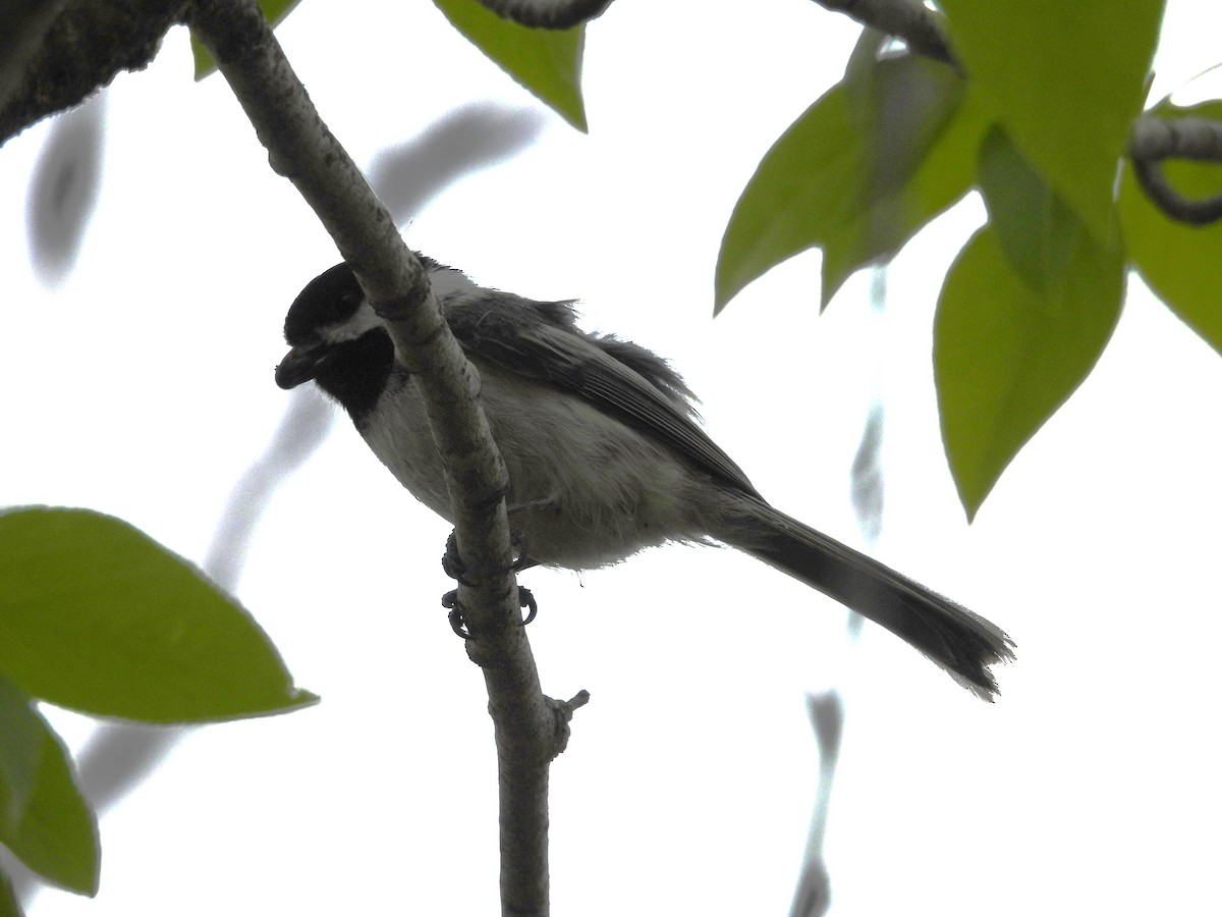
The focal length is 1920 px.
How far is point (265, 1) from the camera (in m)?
0.180
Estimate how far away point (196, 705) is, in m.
0.156
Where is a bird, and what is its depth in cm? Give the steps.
Position in the image: (599, 450)
Opposite edges: (293, 304), (1008, 658)
Size in the image = sqrt((1008 - 293)^2 + (658 - 304)^2) = 798 px
Real size: about 12.5 cm
Distance = focal length * real size / size in the image = 1920 * 12.5 / 798 = 30.1 cm
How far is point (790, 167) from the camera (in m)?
0.169
